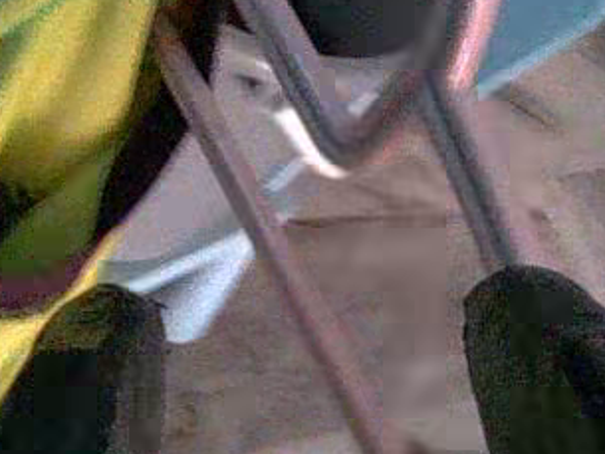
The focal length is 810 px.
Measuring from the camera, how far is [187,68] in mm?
179

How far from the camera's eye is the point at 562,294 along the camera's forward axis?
0.09 metres

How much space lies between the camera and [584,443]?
2.68 inches

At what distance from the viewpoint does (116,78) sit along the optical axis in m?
0.17

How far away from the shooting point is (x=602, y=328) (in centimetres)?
7.9

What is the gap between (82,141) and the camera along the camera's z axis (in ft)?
0.59

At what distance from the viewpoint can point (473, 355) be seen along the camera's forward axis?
3.98 inches

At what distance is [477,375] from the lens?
99 mm

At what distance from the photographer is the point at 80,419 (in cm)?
6.6
